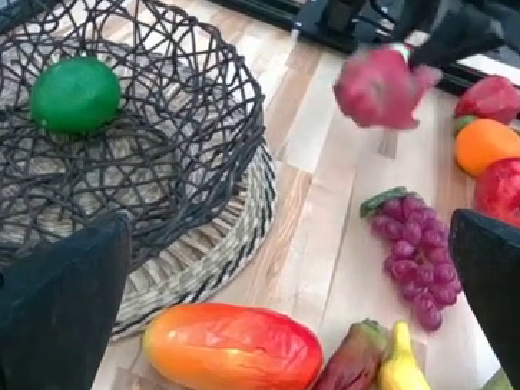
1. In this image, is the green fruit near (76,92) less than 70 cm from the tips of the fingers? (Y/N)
Y.
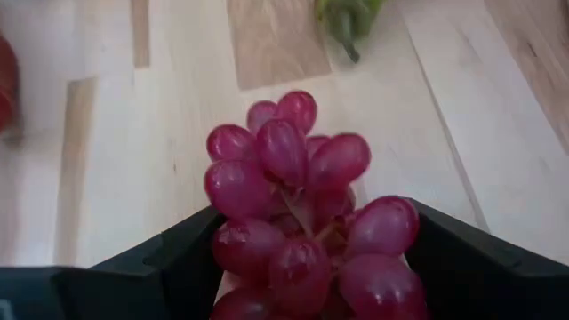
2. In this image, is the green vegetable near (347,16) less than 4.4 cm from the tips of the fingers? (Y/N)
N.
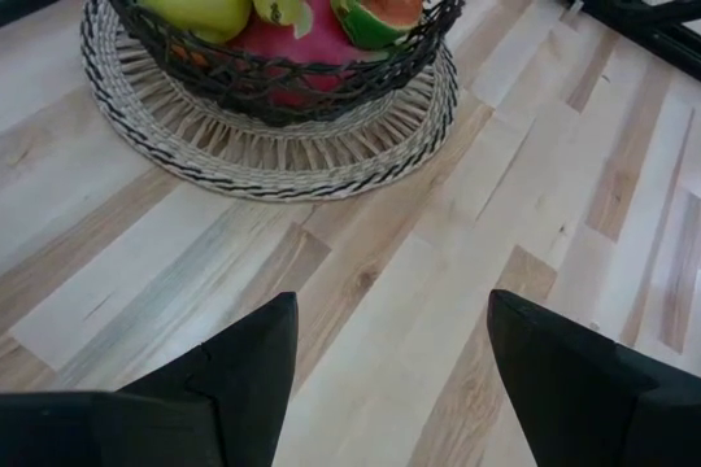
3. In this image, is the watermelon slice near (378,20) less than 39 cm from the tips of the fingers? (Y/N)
Y.
